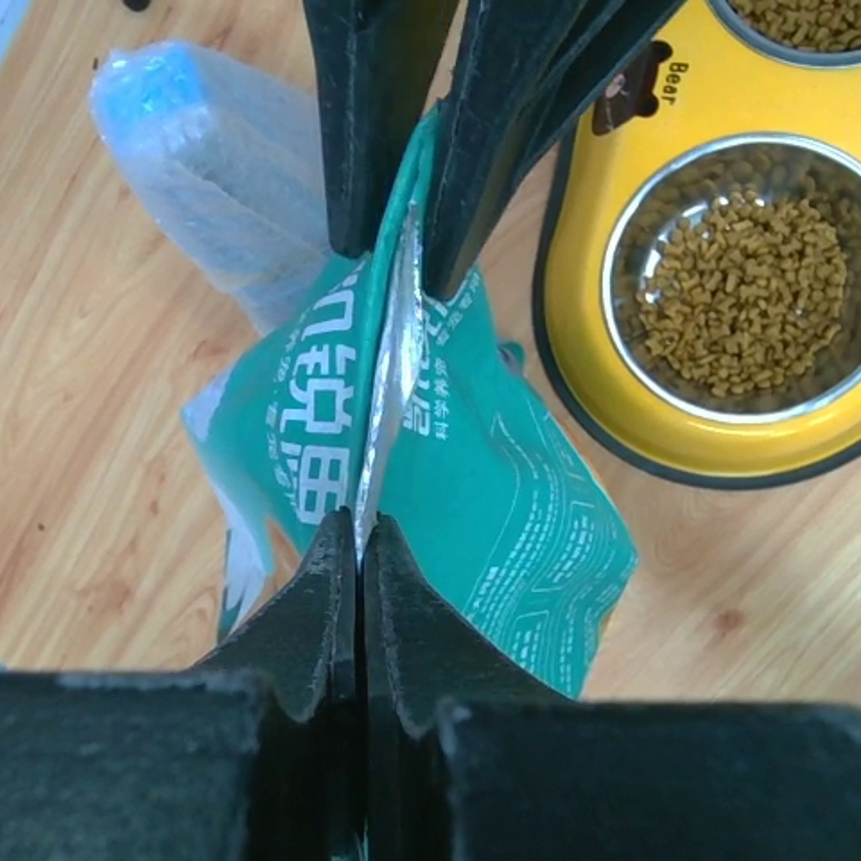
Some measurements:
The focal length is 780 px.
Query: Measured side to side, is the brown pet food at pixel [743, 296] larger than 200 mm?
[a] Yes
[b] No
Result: [b] No
